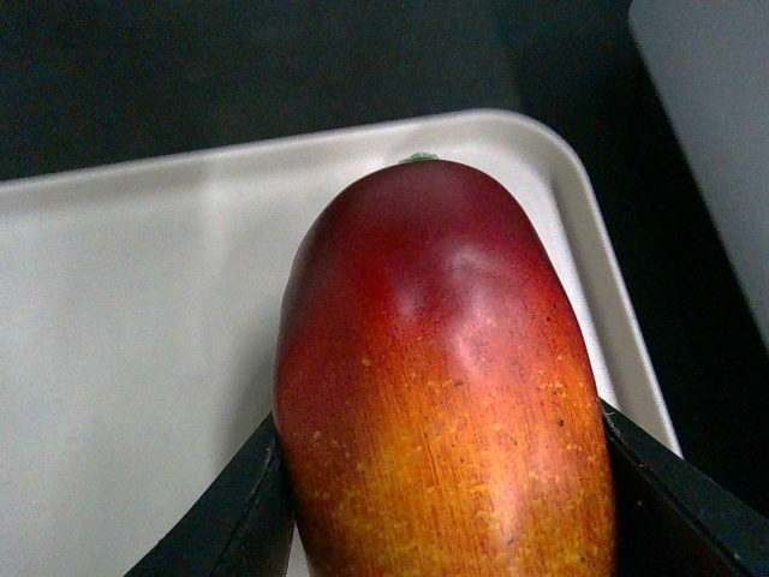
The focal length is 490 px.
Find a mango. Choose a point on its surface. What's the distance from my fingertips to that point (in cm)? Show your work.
Where the fingertips would meet: pixel (438, 408), depth ≈ 10.0 cm
Mango: pixel (445, 398), depth ≈ 7.0 cm
Forward = object depth − fingertip depth = 7.0 − 10.0 = -3.0 cm
Right of the fingertips ≈ -0.2 cm
Down from the fingertips ≈ -0.8 cm
Distance = √(forward² + right² + down²) = √((-3.0)² + (-0.2)² + (-0.8)²) = 3.1 cm
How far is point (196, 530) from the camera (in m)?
0.065
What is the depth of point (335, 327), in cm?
7.8
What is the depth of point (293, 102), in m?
0.185
